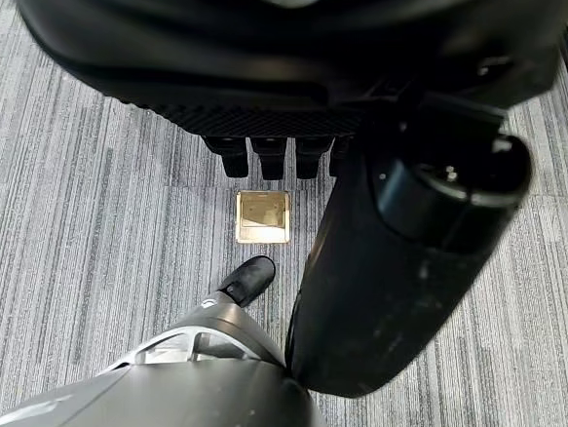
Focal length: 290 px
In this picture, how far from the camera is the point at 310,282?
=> around 7.4 centimeters
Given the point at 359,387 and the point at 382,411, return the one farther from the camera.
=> the point at 382,411
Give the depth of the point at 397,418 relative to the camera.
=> around 54.3 centimeters
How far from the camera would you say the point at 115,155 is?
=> around 65.0 centimeters
